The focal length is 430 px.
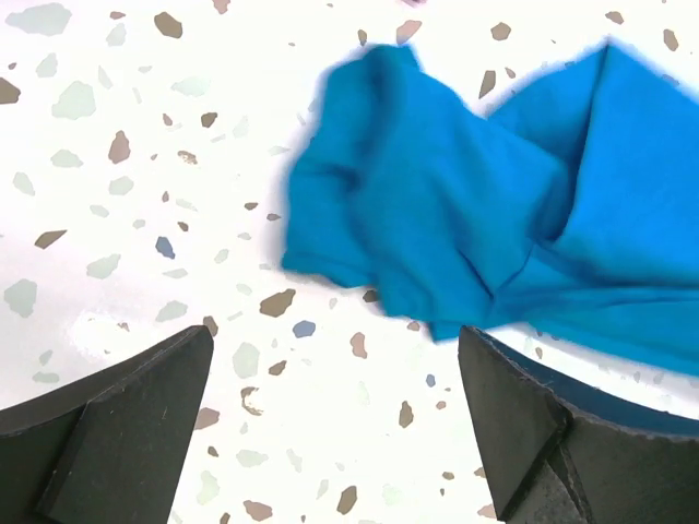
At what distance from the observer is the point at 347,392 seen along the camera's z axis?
29.8 cm

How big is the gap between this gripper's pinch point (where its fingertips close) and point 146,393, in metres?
0.06

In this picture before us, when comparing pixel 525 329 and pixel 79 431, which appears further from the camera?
pixel 525 329

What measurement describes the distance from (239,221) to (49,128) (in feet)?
0.41

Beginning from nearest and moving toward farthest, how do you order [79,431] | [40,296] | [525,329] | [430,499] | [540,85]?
1. [79,431]
2. [40,296]
3. [540,85]
4. [430,499]
5. [525,329]

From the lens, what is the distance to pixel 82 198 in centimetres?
25.9

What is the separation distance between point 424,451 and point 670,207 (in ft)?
0.75

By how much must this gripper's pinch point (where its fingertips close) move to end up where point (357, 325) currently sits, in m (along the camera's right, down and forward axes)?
(0.009, 0.018, 0.153)

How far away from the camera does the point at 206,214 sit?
0.910ft

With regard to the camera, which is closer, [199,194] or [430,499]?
[199,194]

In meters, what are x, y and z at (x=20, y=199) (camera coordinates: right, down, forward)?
(-0.201, -0.040, 0.251)

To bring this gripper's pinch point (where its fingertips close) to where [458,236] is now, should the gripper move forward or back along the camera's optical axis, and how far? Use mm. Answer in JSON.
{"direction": "forward", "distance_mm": 128}

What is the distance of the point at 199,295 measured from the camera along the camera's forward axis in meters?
0.28

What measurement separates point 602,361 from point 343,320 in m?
0.22

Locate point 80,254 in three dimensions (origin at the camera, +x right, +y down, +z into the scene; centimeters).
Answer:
(-16.9, -0.7, 25.9)

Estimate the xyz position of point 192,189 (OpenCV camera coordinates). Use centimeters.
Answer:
(-10.6, -4.9, 27.6)

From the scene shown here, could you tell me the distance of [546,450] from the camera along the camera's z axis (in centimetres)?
8.3

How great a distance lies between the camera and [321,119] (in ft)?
0.96

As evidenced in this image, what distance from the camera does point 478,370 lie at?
12.5 centimetres

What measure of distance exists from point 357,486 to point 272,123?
259 millimetres

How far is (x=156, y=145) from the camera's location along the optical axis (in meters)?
0.27

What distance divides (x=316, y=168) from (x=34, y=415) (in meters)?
0.23

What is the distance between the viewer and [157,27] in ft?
0.89

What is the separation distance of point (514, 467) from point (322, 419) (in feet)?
0.70

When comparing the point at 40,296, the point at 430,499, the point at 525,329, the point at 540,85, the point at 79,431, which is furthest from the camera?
the point at 525,329

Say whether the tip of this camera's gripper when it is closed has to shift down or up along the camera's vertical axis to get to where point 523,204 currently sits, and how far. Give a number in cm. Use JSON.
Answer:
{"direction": "up", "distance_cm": 6.2}

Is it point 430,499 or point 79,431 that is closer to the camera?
point 79,431
